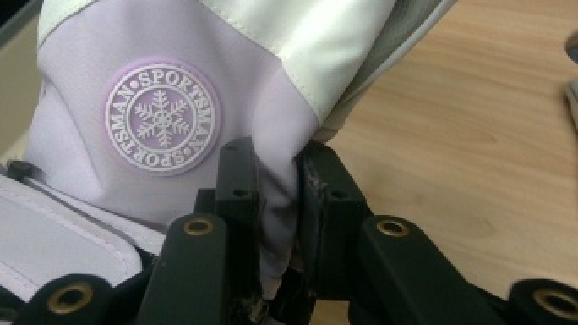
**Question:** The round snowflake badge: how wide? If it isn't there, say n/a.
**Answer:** 0.03 meters

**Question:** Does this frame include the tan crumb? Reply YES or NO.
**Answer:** NO

